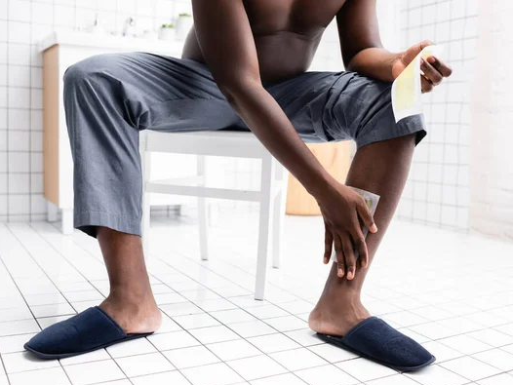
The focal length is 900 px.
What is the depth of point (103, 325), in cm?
183.8
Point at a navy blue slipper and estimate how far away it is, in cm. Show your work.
Location: (79, 335)
Edges: (23, 347), (152, 332)
Size in pixels = √((152 − 23)² + (347 − 332)²) = 130 px
True size ≈ 26.0 cm
Depth = focal length × true size / size in pixels = 900 × 26.0 / 130 = 180.0 cm
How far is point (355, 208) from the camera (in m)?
1.775
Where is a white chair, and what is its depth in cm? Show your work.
Location: (223, 149)
Edges: (141, 132), (282, 231)
Size in pixels = √((282 − 141)² + (231 − 132)²) = 172 px
True size ≈ 44.6 cm
Depth = focal length × true size / size in pixels = 900 × 44.6 / 172 = 233.4 cm
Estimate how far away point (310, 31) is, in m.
2.144
